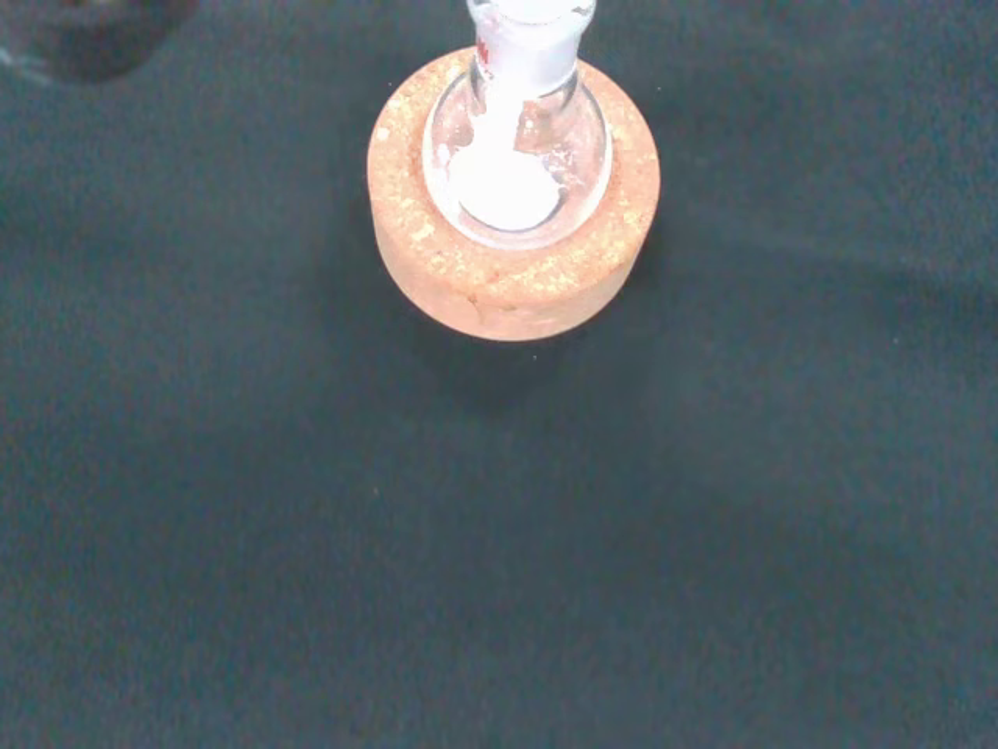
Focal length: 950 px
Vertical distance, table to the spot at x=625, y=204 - 28 mm
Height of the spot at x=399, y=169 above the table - 29 mm
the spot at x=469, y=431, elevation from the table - 0 mm
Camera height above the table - 251 mm
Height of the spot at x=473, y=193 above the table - 35 mm
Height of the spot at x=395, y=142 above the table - 29 mm
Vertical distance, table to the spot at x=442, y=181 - 34 mm
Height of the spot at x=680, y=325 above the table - 0 mm
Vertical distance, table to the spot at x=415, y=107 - 29 mm
